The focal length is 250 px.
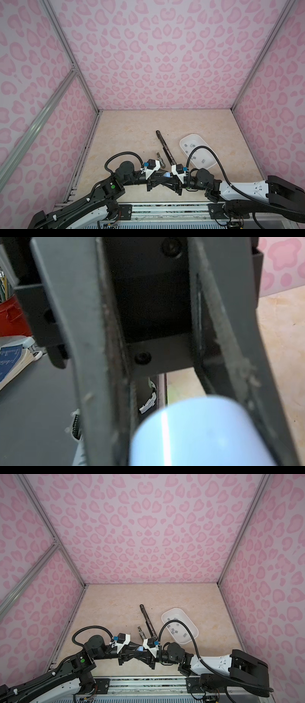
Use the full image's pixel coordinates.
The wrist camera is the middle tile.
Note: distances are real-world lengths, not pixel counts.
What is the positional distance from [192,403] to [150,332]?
0.232 ft

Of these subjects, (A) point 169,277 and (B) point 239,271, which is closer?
(B) point 239,271

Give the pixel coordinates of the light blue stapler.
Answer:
[204,454]

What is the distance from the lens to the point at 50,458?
40.2 cm

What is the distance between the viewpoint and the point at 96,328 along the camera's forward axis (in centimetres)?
6.1

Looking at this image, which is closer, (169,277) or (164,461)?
(164,461)

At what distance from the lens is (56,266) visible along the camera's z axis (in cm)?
7.2

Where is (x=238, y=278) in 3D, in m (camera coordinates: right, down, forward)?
(0.024, -0.019, 0.066)

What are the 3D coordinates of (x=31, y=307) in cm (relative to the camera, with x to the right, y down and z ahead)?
(-4.6, -1.7, 10.6)

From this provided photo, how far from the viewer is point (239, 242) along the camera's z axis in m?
0.073

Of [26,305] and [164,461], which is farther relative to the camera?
[26,305]

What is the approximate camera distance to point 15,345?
24.90 inches

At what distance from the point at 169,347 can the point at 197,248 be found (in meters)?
0.051

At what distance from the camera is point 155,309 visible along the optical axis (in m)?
0.109

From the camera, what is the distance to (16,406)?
529 millimetres

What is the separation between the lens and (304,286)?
21.34 inches

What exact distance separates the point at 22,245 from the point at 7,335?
748mm

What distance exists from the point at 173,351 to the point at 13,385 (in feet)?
1.832
